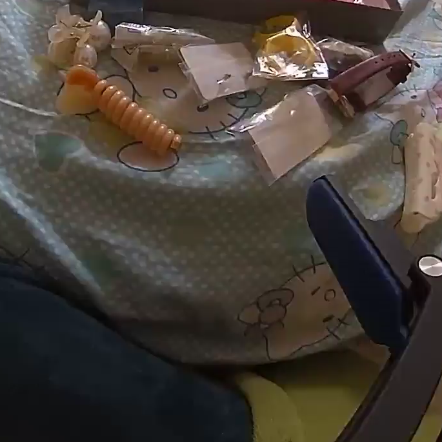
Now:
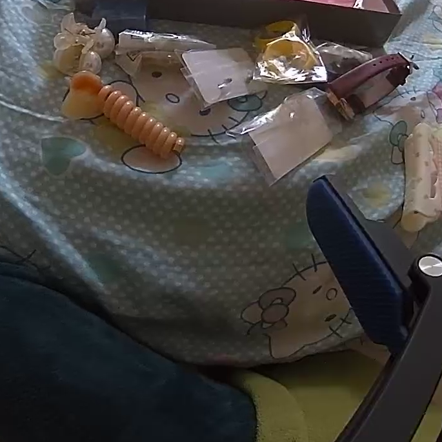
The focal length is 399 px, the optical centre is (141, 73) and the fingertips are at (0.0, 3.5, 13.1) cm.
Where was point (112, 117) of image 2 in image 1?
[107, 113]
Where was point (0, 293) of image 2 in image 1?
out of view
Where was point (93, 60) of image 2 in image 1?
[89, 54]
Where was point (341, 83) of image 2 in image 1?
[342, 80]
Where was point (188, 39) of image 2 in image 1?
[186, 32]
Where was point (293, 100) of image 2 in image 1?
[293, 98]
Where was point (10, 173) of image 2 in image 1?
[2, 170]
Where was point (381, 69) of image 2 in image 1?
[382, 66]
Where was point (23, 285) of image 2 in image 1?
[19, 286]
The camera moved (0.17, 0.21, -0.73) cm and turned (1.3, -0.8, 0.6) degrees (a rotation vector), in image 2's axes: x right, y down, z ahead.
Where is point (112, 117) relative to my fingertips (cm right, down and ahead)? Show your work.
In image 1: (107, 113)
Lens distortion: small
Corrected for the turn = (107, 113) rotated by (-1.3, 0.8, -0.6) degrees = (113, 122)
Parallax in y = 122 - 117 = 5 px, too small to triangulate
Depth by eye: about 24.7 cm
Right of the camera = (x - centre x) * depth / focal length = (112 - 141) * 24.7 / 399 = -1.8 cm
Down from the camera = (y - centre y) * depth / focal length = (117 - 73) * 24.7 / 399 = 2.7 cm
Offset = (right, down, depth) - fingertips = (-1.8, 2.7, 24.7) - (0.0, 3.5, 13.1) = (-1.8, -0.8, 11.6) cm
Would closing now pinch that exact spot? no
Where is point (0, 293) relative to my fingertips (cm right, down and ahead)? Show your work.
In image 1: out of view, so can't triangulate
Depth by eye: about 16.9 cm
Right of the camera: about -7.1 cm
Down from the camera: about 11.1 cm
Offset = (right, down, depth) - fingertips = (-7.1, 11.1, 16.9) - (0.0, 3.5, 13.1) = (-7.1, 7.6, 3.8) cm
Would closing now pinch that exact spot? no
